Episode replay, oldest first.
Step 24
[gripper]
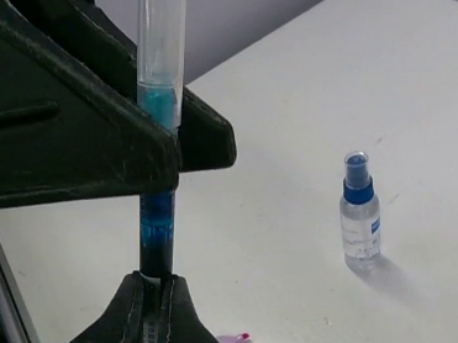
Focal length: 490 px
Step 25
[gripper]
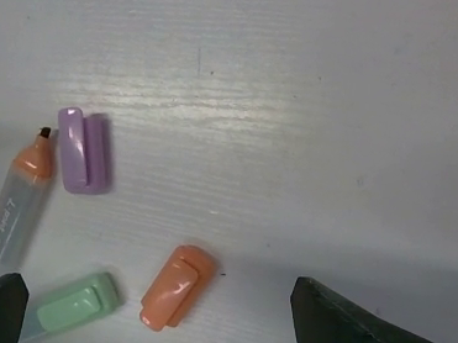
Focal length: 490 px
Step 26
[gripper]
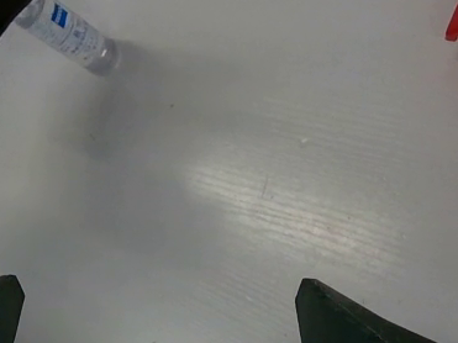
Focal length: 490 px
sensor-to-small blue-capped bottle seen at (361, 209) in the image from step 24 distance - 38.5 centimetres.
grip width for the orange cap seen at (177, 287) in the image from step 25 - 2.4 centimetres.
